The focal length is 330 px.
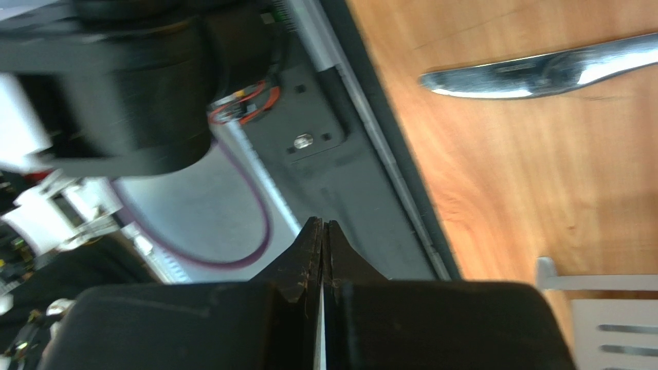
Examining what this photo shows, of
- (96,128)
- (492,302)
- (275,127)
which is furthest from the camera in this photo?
(275,127)

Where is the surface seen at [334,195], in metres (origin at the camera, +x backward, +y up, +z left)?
(-0.294, -0.010, -0.009)

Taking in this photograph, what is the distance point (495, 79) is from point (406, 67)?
0.052 m

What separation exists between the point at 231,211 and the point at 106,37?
291 millimetres

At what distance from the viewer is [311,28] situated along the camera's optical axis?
224 millimetres

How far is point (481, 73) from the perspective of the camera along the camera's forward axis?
0.185m

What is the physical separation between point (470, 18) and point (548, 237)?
149 millimetres

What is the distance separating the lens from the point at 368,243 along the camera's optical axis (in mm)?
306

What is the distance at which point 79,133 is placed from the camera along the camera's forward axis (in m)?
0.146

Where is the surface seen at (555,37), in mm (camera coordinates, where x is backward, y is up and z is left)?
(-161, 72, -114)

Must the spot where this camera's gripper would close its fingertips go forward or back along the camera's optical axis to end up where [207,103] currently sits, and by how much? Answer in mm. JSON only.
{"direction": "forward", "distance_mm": 22}

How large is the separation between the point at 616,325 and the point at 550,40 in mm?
154

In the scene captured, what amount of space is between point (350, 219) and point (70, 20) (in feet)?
0.759

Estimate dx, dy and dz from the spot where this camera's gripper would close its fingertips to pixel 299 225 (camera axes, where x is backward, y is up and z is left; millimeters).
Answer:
(-192, -26, 25)

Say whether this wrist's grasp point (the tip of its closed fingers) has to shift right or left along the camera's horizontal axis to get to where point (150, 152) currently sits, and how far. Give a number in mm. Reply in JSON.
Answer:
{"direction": "left", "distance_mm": 81}

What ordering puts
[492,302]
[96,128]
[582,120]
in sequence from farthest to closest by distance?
[582,120], [96,128], [492,302]

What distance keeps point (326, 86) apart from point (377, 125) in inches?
1.82

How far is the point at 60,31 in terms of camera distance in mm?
126

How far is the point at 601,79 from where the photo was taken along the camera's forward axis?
15.9cm

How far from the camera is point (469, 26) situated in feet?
0.582

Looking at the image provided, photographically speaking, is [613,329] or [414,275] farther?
[414,275]

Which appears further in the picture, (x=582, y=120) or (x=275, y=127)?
(x=275, y=127)

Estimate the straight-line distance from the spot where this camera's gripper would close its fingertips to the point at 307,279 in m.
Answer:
0.071

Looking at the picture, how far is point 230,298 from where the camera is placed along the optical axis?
0.109ft

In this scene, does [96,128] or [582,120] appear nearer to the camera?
[96,128]

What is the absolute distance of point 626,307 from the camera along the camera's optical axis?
7.14 inches

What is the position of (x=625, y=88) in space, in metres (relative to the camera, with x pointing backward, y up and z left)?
(-0.158, 0.046, -0.145)
